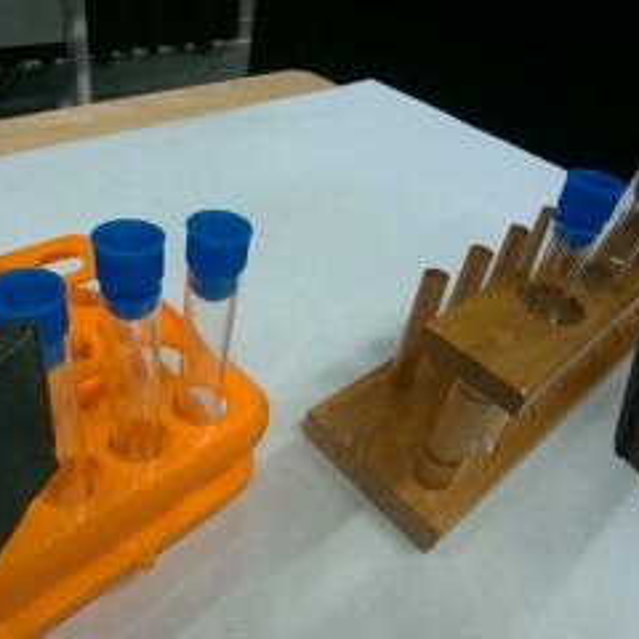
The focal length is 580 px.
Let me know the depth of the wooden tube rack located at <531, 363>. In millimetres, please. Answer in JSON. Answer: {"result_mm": 164}
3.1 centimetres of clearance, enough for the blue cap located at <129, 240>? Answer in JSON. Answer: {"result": true}
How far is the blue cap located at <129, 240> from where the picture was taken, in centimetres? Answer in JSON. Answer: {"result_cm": 13.1}
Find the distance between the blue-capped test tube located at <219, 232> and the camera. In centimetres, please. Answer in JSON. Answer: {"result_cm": 14.3}
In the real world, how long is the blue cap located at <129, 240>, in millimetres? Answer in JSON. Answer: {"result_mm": 23}
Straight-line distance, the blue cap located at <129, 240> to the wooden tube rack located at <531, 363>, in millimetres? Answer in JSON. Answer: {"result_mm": 115}
